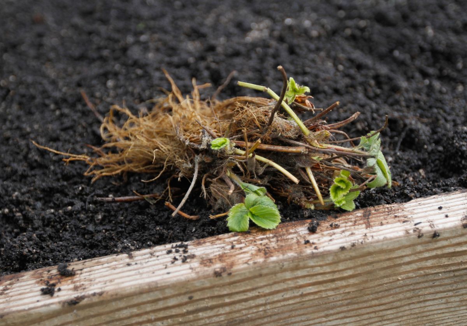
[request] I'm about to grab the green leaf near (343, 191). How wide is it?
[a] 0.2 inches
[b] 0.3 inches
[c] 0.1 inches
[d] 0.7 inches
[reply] d
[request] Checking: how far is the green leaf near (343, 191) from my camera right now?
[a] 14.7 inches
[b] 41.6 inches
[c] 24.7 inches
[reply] a
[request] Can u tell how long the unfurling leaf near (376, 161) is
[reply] 1.4 inches
